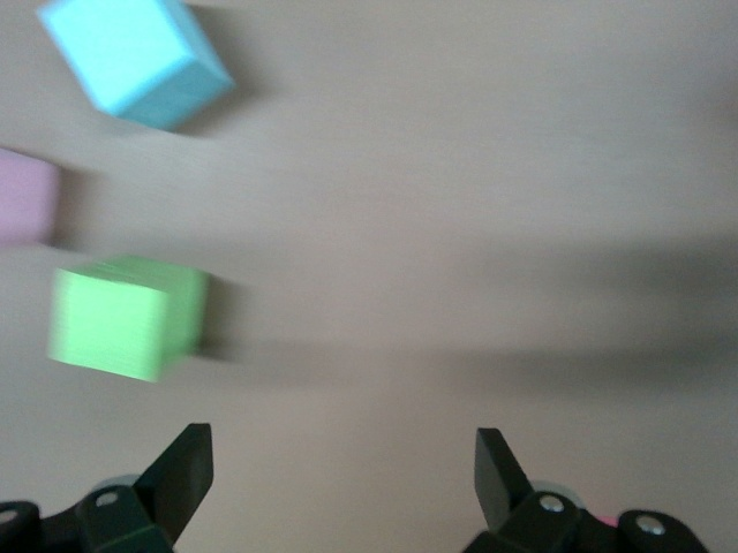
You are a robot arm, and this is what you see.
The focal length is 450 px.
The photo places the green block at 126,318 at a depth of 267 millimeters.
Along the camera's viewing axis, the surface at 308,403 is 334 millimeters out.
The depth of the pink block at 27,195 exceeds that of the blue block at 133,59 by 56 millimeters.
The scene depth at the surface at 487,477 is 135 millimeters.
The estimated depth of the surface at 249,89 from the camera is 295 millimeters.
